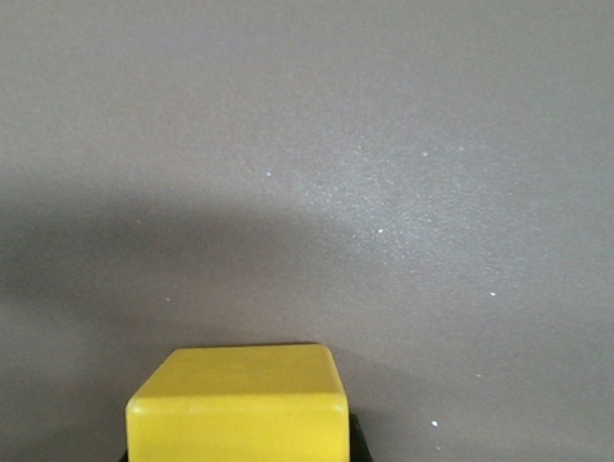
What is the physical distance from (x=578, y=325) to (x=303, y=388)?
0.102 metres

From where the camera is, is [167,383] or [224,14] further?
[224,14]

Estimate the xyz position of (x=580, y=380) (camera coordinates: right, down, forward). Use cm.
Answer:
(9.0, 4.9, 16.4)

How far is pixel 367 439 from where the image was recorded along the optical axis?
15.8 cm

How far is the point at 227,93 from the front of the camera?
15.5 cm

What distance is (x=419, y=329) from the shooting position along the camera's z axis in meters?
0.160

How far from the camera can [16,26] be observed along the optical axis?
14.9 centimetres

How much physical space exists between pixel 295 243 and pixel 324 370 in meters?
0.043

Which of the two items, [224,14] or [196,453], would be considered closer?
[196,453]

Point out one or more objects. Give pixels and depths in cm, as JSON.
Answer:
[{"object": "block", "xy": [237, 426], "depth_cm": 11.0}]

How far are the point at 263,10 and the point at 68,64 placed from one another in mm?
62

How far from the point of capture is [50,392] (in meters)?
0.150

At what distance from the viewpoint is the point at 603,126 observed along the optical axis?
0.164m

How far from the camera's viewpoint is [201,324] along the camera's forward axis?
6.06 inches

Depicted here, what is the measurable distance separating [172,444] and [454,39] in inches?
5.60

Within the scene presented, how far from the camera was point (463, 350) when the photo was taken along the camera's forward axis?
0.161m

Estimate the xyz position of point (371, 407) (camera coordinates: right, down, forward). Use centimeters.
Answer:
(2.1, 5.7, 15.8)
